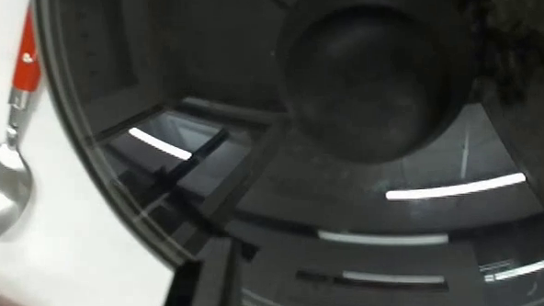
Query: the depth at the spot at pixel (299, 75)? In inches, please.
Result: around 8 inches
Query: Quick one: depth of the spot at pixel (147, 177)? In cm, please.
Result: around 30 centimetres
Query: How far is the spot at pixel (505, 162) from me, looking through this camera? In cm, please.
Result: around 32 centimetres
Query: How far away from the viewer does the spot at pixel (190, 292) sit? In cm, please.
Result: around 13 centimetres
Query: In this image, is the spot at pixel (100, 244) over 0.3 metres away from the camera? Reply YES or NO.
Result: YES
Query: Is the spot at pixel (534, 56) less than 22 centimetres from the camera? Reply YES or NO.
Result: NO
